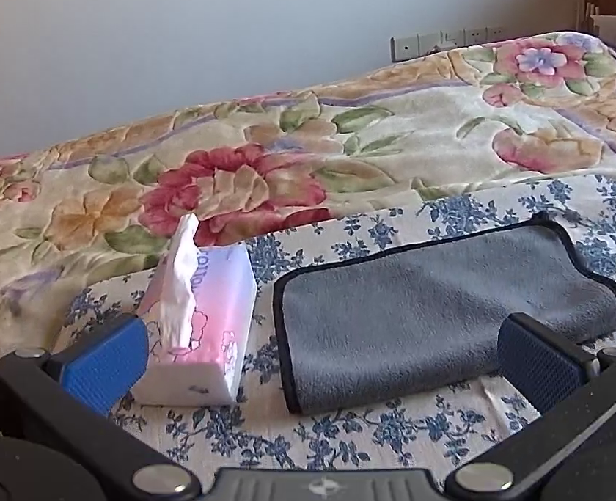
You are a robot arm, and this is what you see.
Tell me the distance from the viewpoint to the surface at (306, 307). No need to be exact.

495 mm

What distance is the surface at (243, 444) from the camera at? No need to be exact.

393 mm

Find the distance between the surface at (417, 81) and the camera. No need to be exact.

912 mm

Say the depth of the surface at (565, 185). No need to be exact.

596 mm

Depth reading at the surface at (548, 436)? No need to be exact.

71 mm

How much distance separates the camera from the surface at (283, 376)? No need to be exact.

411 mm

